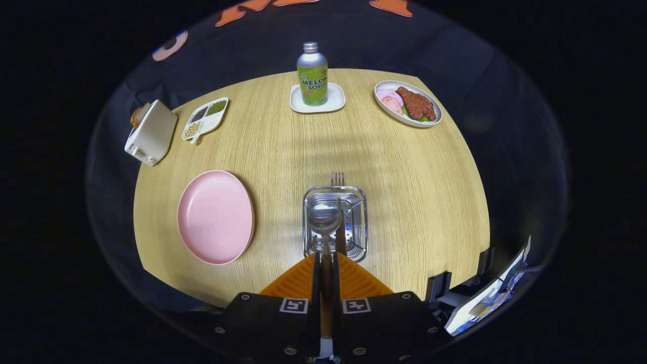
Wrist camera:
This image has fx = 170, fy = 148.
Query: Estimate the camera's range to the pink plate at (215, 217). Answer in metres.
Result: 0.283 metres
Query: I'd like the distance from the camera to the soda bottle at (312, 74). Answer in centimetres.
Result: 25.9 centimetres
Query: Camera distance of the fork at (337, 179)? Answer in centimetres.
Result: 31.1 centimetres
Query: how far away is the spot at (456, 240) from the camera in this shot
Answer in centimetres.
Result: 26.5 centimetres
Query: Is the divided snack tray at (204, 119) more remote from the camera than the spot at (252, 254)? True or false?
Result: true
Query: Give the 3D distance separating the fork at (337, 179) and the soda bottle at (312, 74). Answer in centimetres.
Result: 25.6 centimetres
